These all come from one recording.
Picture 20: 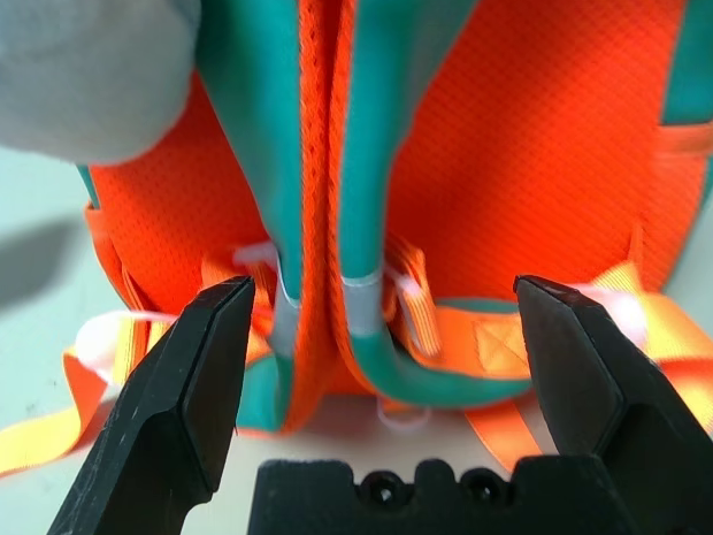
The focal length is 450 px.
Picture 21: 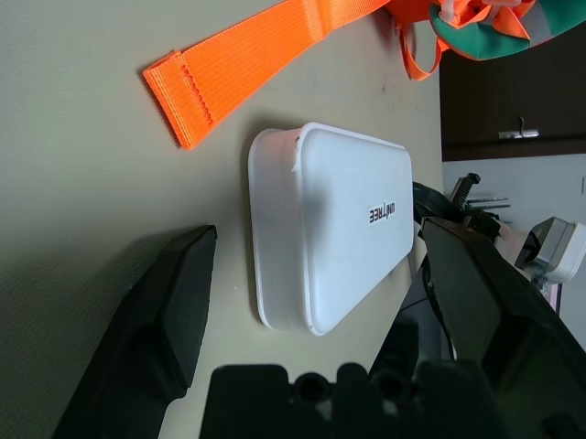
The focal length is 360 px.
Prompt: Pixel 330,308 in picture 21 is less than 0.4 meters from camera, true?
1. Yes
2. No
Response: 1.

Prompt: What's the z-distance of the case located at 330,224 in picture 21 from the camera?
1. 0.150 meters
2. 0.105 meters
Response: 1.

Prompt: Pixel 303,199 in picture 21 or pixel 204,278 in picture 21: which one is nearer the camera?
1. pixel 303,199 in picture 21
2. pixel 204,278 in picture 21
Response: 2.

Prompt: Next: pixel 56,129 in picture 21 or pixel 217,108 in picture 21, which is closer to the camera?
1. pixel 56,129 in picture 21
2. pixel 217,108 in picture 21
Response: 1.

